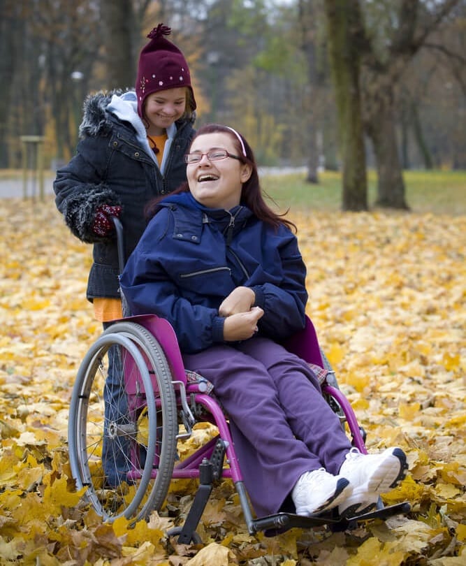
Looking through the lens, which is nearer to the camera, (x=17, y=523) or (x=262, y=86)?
(x=17, y=523)

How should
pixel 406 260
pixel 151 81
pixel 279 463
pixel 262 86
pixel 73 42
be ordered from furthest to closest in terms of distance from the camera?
pixel 262 86
pixel 73 42
pixel 406 260
pixel 151 81
pixel 279 463

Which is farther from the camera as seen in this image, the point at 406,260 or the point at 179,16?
the point at 179,16

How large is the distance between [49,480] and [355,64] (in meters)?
13.7

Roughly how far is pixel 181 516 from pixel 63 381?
81.9 inches

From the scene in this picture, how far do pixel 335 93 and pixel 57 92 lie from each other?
80.9 feet

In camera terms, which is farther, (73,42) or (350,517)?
(73,42)

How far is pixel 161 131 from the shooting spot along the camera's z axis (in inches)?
138

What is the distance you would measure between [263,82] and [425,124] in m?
10.9

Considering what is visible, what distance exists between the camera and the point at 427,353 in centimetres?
558

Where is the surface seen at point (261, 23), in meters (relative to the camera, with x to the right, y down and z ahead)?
(1.02, -9.20, 29.92)

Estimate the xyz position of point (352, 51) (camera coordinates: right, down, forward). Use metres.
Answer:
(2.21, -4.28, 15.58)

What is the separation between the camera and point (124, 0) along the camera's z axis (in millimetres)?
12633

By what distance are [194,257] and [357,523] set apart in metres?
1.04

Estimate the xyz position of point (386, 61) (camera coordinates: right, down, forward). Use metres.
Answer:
(3.17, -4.58, 17.47)

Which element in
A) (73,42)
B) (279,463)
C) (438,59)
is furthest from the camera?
(73,42)

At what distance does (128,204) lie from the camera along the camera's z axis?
341 centimetres

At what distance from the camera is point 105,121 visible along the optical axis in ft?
11.0

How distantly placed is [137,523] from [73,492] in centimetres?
52

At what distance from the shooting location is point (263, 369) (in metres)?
2.79

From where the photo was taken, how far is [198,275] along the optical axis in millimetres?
2918

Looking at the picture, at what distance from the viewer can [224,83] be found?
2203 inches

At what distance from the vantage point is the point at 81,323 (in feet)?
21.6
